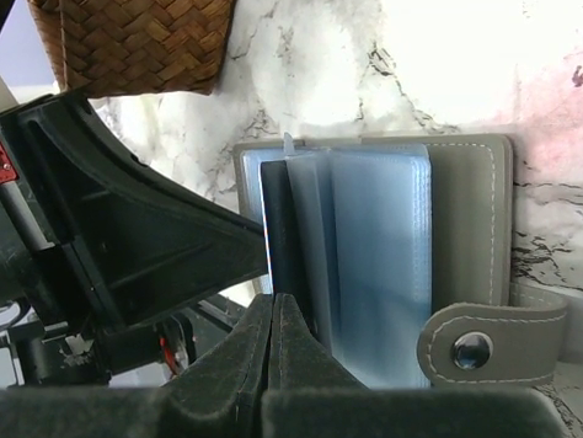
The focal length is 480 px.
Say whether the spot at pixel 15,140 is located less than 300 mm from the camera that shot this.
Yes
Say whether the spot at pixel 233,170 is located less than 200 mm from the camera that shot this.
No
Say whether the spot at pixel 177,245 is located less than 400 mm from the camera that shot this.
Yes
